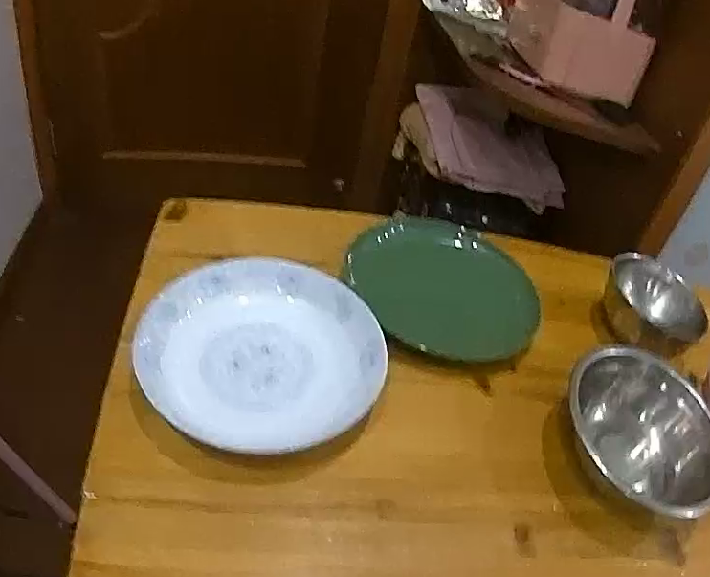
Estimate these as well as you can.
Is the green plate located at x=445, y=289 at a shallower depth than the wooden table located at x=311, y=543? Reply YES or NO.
NO
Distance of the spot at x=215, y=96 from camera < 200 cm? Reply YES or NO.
YES
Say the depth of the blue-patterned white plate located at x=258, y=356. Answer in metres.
Somewhere near 0.428 m.
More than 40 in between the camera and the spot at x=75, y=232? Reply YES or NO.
YES
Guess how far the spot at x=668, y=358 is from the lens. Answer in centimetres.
That's 49.9 cm.
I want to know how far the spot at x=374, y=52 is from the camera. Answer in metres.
It's 1.339 m away.
